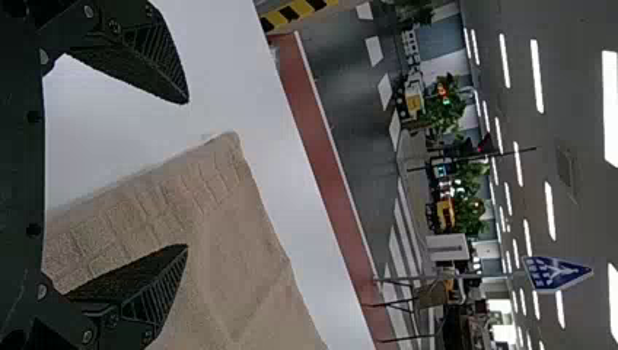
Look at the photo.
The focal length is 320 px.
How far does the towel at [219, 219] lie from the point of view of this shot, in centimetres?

37.4 centimetres.

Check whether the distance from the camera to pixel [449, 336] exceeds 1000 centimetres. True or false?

False.

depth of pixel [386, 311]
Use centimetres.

395.5 centimetres.

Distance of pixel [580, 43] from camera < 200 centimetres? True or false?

False.

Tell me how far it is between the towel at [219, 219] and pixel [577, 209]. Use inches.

227.3 inches.

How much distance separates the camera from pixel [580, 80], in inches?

151.7 inches.

